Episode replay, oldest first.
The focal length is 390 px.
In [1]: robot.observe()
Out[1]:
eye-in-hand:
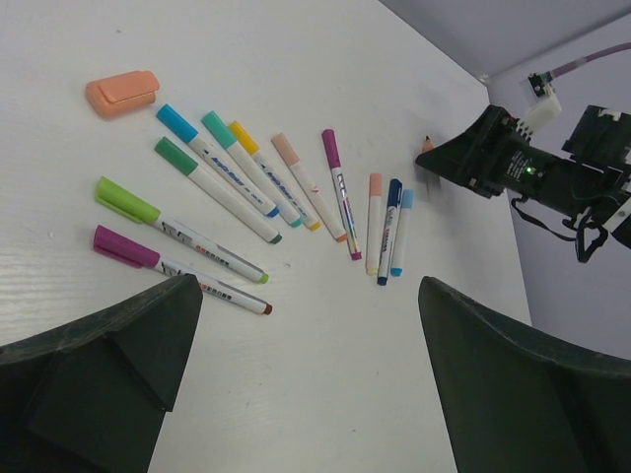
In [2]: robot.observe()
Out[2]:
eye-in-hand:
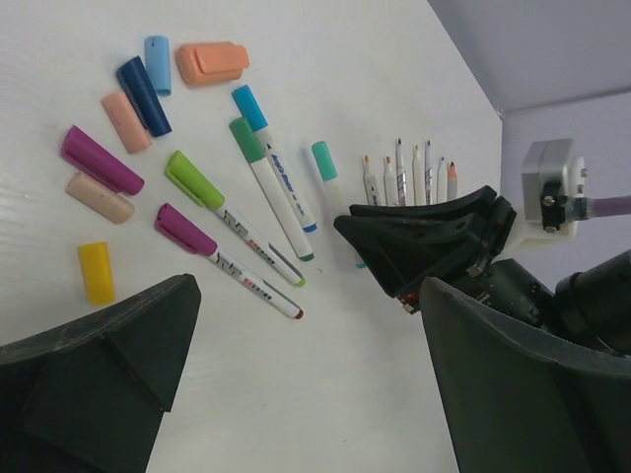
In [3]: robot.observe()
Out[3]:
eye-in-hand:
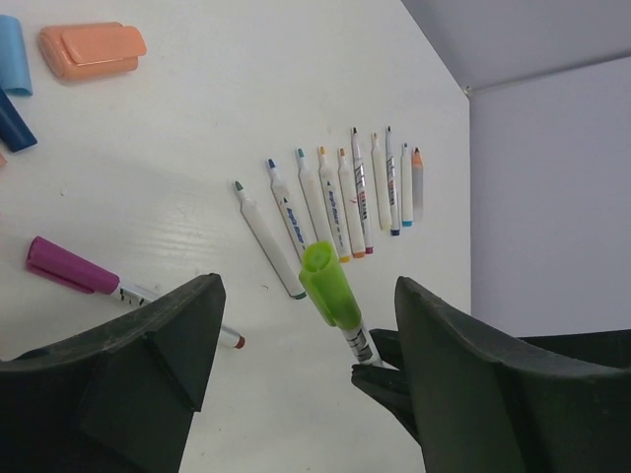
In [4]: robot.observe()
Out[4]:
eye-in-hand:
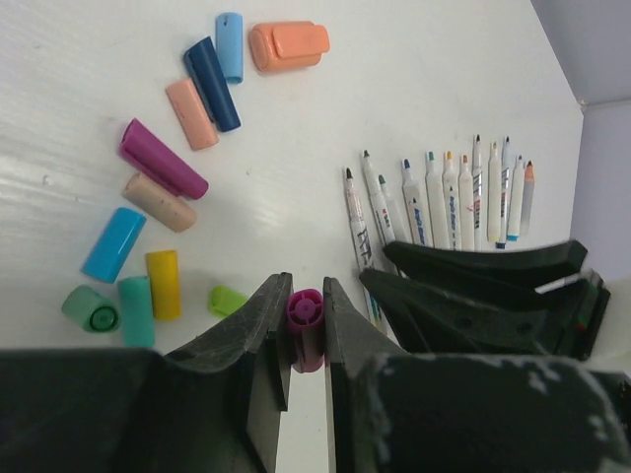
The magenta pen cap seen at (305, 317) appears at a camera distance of 12 cm.
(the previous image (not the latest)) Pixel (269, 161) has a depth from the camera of 30 cm.
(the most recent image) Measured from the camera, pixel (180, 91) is 17 cm away.
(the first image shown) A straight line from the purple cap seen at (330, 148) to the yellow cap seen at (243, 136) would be 11 cm long.
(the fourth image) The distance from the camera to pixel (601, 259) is 74 cm.
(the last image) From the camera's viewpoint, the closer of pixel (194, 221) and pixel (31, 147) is pixel (31, 147).
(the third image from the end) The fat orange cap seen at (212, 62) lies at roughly 23 cm from the camera.
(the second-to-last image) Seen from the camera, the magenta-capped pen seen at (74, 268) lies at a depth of 18 cm.
